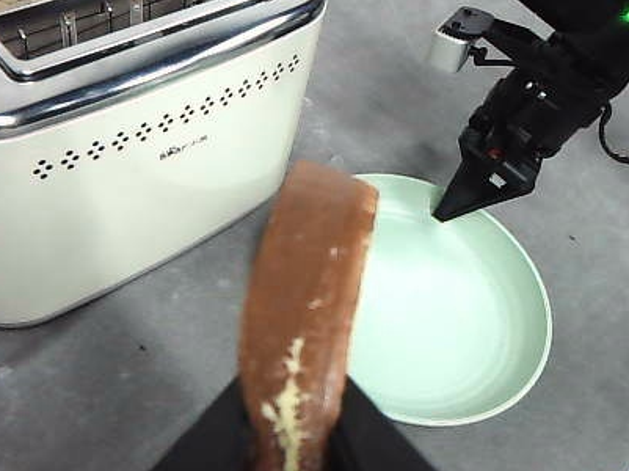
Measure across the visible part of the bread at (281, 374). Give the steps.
Physical span ~ 1.5 cm
Endpoints: (239, 367), (346, 385)
Span in pixels = sqrt((346 - 239)**2 + (385 - 367)**2) = 109 px
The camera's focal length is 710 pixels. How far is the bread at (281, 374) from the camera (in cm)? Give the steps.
Distance from the camera = focal length * physical span / span in pixels = 710 * 1.5 / 109 = 9.8 cm
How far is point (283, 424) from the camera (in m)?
0.093
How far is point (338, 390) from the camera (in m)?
0.097
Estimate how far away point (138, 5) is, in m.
0.407
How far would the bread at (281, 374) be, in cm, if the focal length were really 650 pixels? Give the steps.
Distance from the camera = focal length * physical span / span in pixels = 650 * 1.5 / 109 = 8.9 cm
